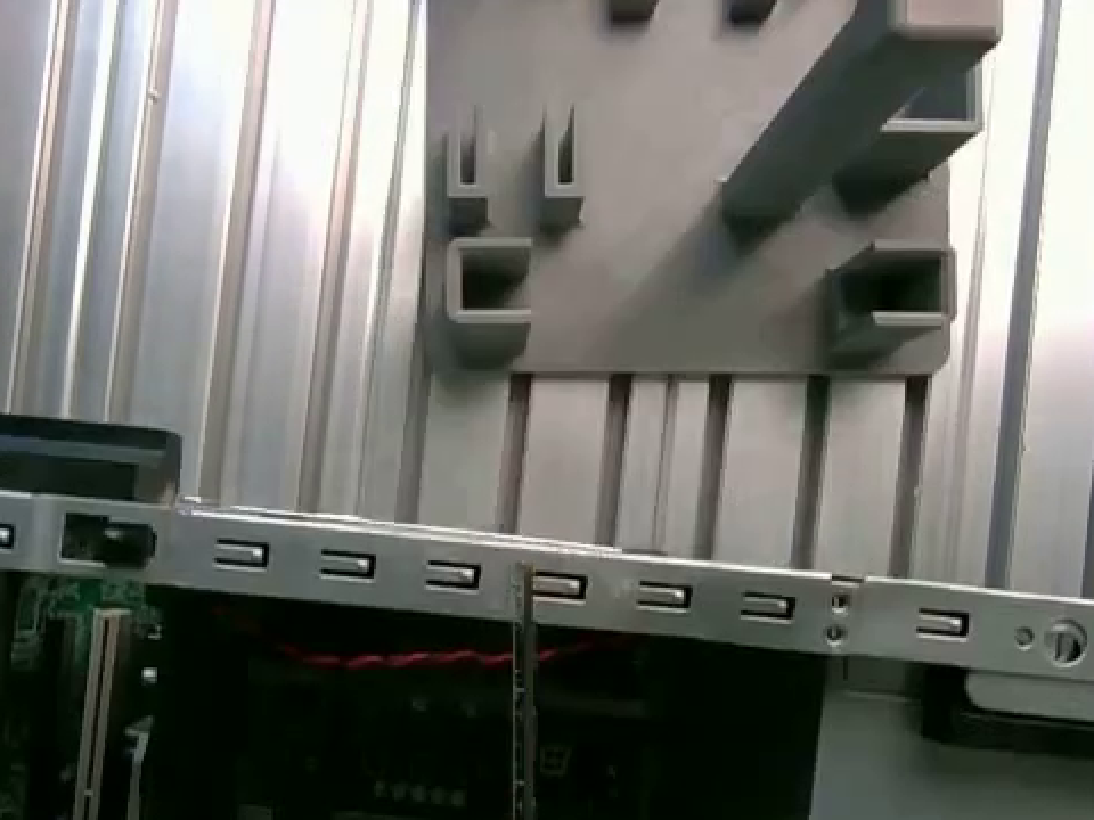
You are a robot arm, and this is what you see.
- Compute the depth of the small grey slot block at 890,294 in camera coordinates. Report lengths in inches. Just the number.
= 13
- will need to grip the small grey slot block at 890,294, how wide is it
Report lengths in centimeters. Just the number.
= 4
